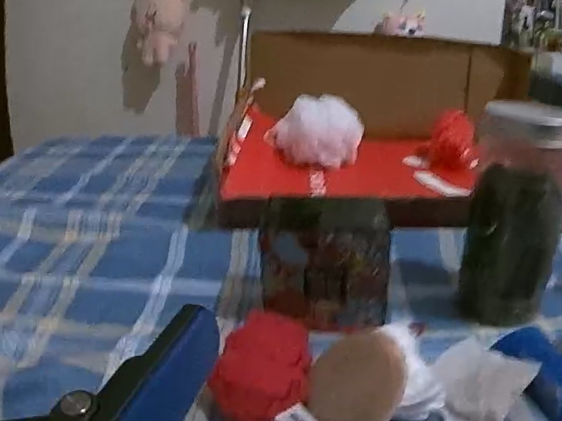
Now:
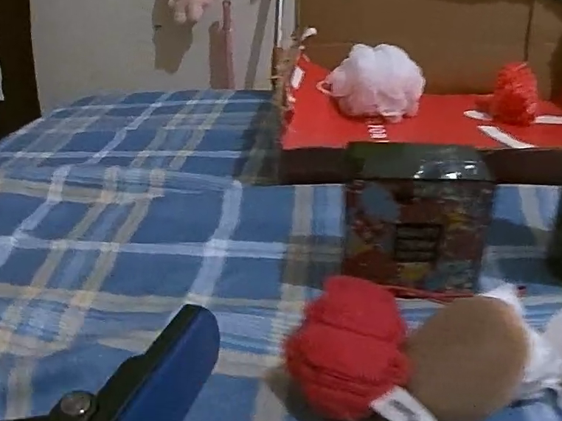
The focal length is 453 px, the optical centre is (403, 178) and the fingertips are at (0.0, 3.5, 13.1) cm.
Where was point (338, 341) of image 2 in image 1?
[252, 365]
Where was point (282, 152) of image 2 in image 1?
[220, 201]
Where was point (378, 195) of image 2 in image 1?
[288, 243]
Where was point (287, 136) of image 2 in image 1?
[224, 188]
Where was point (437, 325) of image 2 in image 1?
[334, 355]
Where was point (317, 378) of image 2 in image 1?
[232, 395]
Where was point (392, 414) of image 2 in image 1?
out of view
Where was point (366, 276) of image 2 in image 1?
[284, 311]
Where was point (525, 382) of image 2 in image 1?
[404, 405]
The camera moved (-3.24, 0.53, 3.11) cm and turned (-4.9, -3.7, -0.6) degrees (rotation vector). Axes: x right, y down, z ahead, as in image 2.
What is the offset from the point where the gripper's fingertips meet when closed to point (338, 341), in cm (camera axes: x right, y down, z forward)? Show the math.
Match in image 1: (252, 365)
Lens distortion: too large to triangulate
Estimated depth ≈ 15.1 cm
Right of the camera ≈ -2.3 cm
Down from the camera ≈ 5.7 cm
From the fingertips = (right, down, depth) − fingertips = (-2.3, 5.7, 15.1) − (0.0, 3.5, 13.1) = (-2.3, 2.2, 2.0) cm
Between the fingers? no
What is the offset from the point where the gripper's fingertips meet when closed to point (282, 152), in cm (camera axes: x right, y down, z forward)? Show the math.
Match in image 1: (220, 201)
Lens distortion: too large to triangulate
Estimated depth ≈ 28.1 cm
Right of the camera ≈ -7.8 cm
Down from the camera ≈ -1.7 cm
From the fingertips = (right, down, depth) − fingertips = (-7.8, -1.7, 28.1) − (0.0, 3.5, 13.1) = (-7.8, -5.2, 15.0) cm
Between the fingers? no
